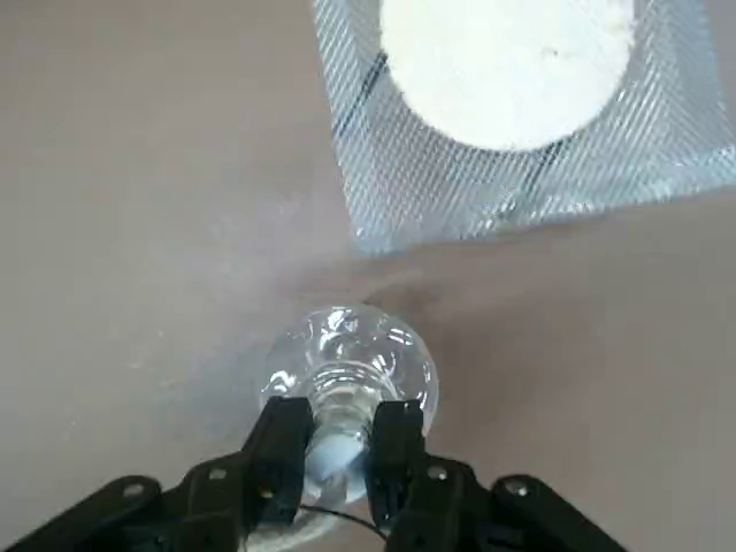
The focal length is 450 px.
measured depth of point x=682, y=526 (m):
0.291
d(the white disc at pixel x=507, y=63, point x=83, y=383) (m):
0.299
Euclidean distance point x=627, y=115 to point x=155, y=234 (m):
0.257
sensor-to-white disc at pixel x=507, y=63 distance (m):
0.146
